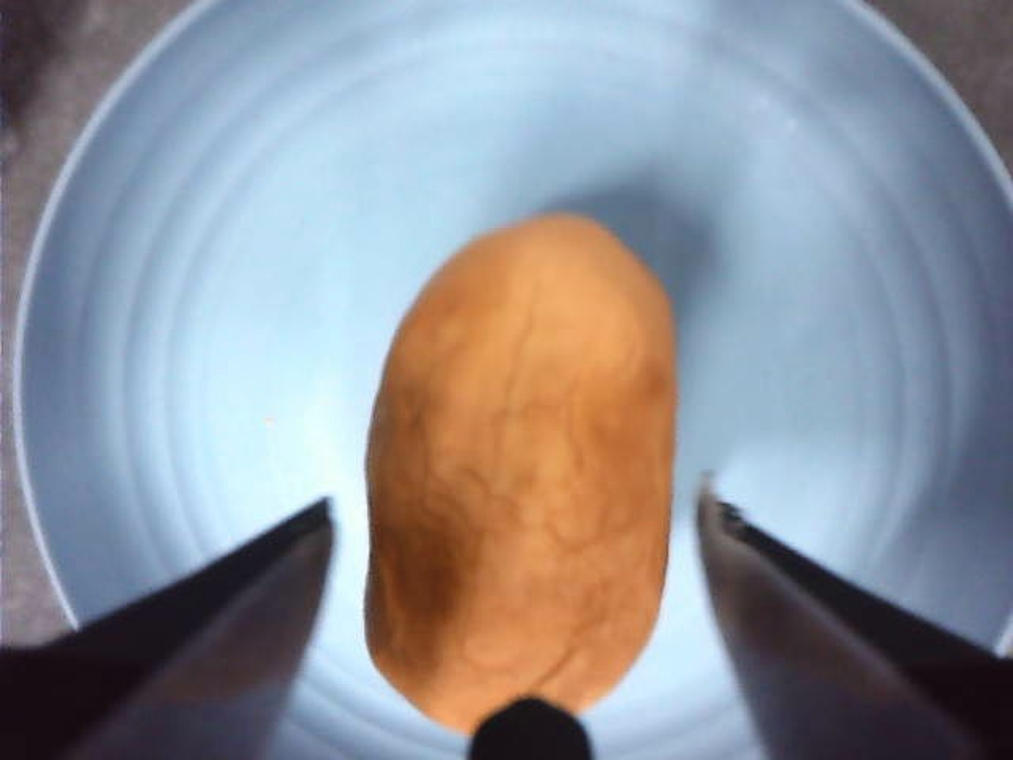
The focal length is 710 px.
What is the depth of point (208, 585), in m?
0.094
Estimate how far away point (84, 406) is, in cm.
15.4
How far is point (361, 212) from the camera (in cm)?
15.2
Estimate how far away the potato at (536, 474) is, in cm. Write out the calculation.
True size: about 4.9 cm
Edges: (366, 467), (671, 481)
Size in pixels = sqrt((671 - 366)^2 + (481 - 467)^2) = 305 px
Distance from the camera = focal length * true size / size in pixels = 710 * 4.9 / 305 = 11.4 cm
